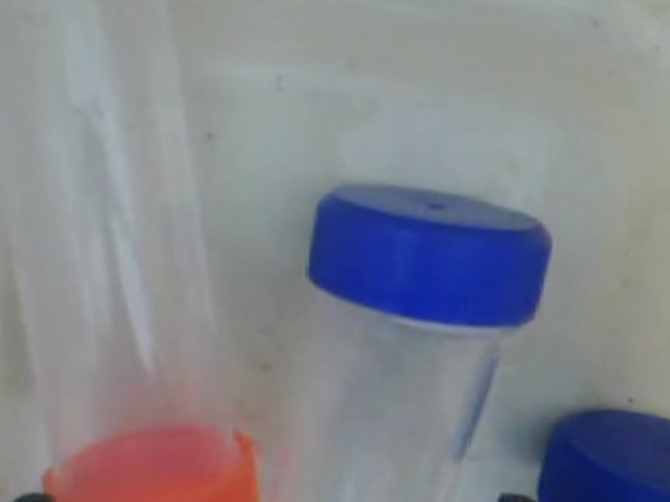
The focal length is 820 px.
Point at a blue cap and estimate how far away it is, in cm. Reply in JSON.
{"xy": [418, 255], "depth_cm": 11.8}
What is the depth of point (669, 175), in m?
0.14
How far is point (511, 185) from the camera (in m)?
0.14
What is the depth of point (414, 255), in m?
0.12
